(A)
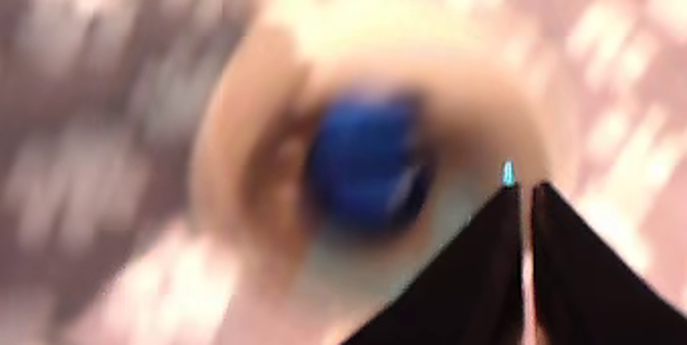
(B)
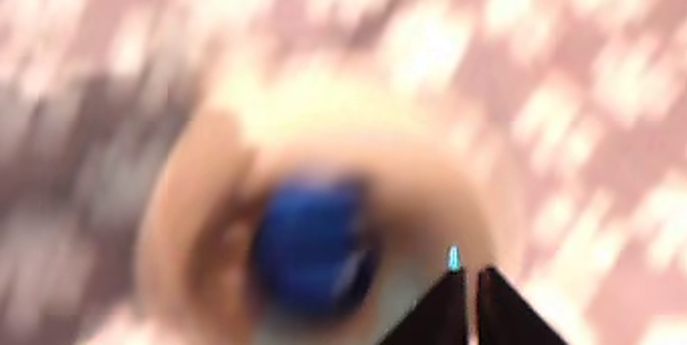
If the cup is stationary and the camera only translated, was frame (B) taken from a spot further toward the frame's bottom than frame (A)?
No
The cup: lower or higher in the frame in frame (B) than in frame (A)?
Lower
